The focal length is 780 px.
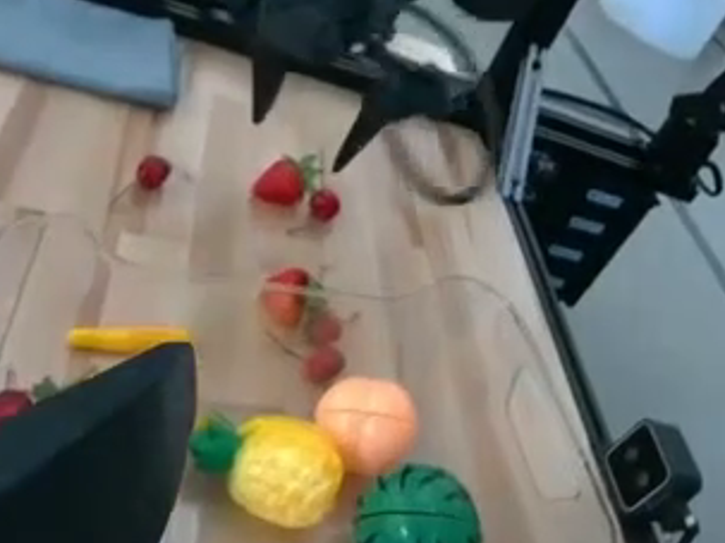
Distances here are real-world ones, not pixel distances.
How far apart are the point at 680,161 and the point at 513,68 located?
0.808ft

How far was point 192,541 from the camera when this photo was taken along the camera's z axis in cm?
36.6

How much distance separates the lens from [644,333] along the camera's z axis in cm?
217.0

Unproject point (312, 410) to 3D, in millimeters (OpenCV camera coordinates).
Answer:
(-28, 79, 448)

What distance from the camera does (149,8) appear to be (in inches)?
26.74

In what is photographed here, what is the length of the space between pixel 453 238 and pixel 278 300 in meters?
0.196

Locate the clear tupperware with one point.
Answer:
(305, 426)

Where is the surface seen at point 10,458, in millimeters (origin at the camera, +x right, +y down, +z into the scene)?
(-32, 17, 73)

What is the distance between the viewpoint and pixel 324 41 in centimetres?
44.1

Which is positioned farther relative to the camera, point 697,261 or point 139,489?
point 697,261

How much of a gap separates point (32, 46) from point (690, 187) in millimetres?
691

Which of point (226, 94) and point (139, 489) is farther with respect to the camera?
point (226, 94)

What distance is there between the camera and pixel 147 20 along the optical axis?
26.50 inches

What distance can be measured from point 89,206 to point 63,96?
120 mm

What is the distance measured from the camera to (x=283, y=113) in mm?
672

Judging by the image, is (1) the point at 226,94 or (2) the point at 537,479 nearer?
(2) the point at 537,479

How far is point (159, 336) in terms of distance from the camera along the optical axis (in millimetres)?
432

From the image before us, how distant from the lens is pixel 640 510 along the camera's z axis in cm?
45.8
